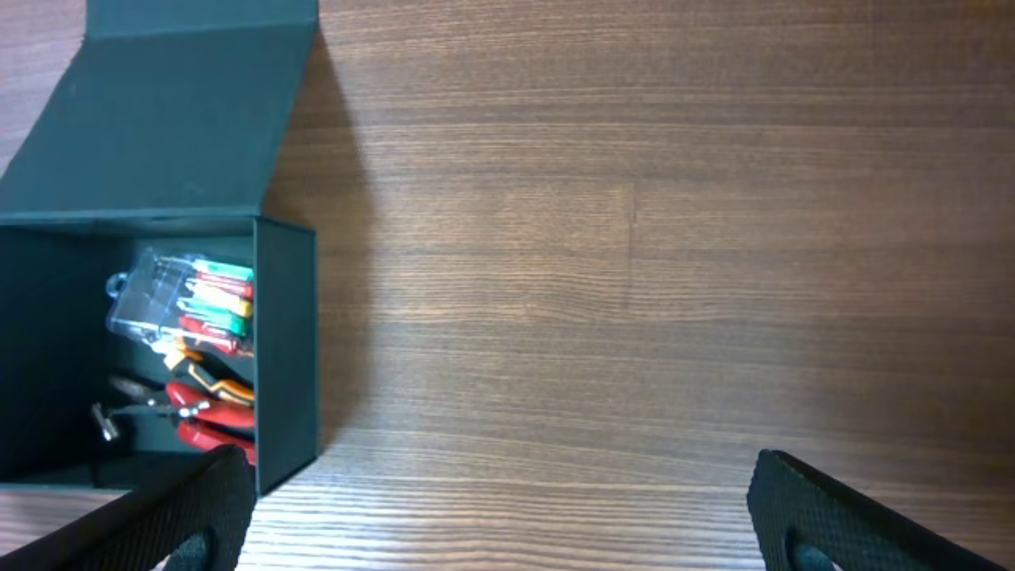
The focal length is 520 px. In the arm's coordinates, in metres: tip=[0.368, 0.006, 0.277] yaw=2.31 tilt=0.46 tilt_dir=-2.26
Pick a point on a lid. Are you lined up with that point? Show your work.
Lid: pixel (153, 141)
Spot straight below the gripper: (531, 340)
Error right in the picture ≈ -0.264 m
Error up in the picture ≈ 0.139 m
Picture right, in the arm's axes = (cos(yaw), sin(yaw)) = (cos(2.31), sin(2.31)) = (-0.674, 0.739)
Picture up, in the arm's axes = (-sin(yaw), cos(yaw)) = (-0.739, -0.674)
Move = error right × picture right + error up × picture up = -0.264 × (-0.674, 0.739) + 0.139 × (-0.739, -0.674) = (0.075, -0.289) m
New position = tip + move = (0.368, 0.006) + (0.075, -0.289) = (0.443, -0.283) m
Length of the move = √(0.075² + (-0.289)²) = 0.299 m
Lined up (within 0.02 m)? 0.299 ≥ 0.02, so no
